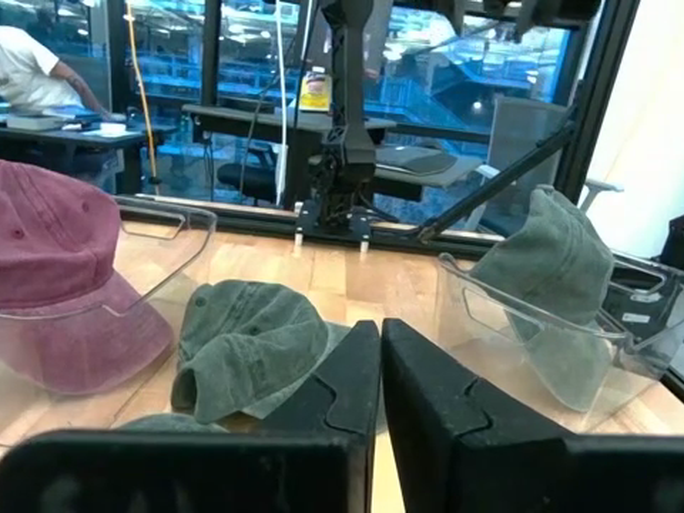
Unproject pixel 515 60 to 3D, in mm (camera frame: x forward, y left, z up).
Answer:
(2548, -947, 1073)

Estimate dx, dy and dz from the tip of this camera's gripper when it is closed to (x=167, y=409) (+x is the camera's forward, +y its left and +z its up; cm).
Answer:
(23.2, 13.9, -9.5)

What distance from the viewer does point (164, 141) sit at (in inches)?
99.96

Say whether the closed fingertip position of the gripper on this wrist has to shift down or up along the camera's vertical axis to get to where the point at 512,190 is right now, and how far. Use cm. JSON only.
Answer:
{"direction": "up", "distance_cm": 13.9}

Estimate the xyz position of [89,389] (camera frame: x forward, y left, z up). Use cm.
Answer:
(34.2, 19.2, -10.1)

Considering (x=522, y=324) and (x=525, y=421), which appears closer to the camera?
(x=525, y=421)

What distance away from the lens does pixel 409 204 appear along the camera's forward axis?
1.120 meters

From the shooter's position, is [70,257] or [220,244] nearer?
[70,257]

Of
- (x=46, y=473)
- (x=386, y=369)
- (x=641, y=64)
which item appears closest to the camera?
(x=46, y=473)

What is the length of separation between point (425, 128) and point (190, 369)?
2580 mm

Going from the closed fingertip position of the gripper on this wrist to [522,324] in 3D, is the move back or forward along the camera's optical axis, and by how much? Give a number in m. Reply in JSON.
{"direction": "forward", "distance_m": 0.261}

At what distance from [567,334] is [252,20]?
2.570 meters

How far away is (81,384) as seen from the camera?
13.33 inches

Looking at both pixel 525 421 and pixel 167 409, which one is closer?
pixel 525 421

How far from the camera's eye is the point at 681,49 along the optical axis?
2.383 metres

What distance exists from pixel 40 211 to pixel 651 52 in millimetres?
2911

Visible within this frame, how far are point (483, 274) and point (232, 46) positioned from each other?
2.521 m

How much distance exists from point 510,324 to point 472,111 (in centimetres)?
250.3

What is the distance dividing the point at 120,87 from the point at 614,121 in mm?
2701

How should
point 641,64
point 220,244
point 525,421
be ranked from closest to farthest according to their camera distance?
1. point 525,421
2. point 220,244
3. point 641,64

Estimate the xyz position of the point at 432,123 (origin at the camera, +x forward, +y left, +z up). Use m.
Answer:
(2.672, -0.518, 0.765)

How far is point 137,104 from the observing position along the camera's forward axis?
2.554 meters

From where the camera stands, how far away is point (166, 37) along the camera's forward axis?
2549mm

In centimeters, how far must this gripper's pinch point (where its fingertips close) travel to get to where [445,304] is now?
33.7

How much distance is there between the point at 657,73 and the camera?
2.423 meters

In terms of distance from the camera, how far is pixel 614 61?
660 mm

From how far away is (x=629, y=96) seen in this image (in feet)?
8.079
